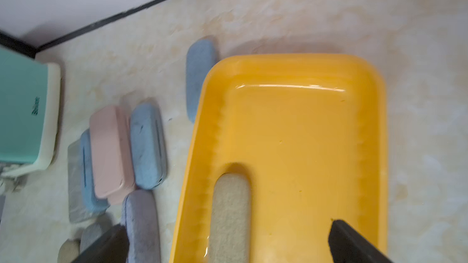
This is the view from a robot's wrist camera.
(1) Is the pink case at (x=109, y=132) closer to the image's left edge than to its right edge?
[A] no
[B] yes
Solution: [B] yes
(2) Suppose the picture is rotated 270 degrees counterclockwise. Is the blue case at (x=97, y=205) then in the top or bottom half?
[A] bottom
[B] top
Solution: [B] top
